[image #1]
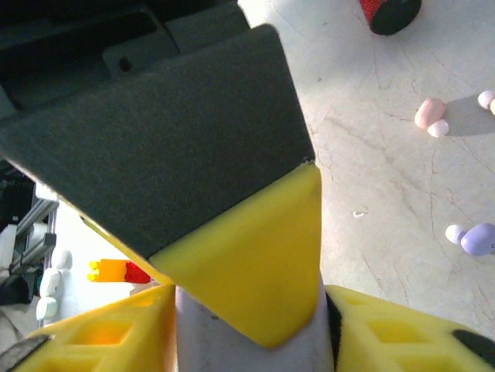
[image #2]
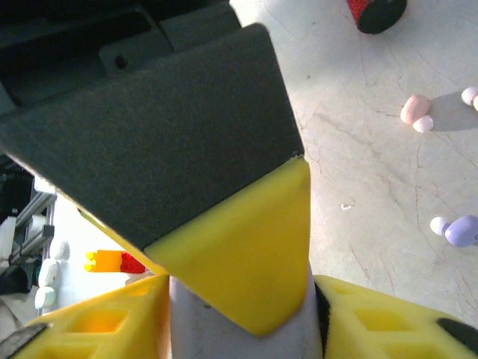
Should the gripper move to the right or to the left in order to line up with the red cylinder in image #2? right
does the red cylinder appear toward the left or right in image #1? right
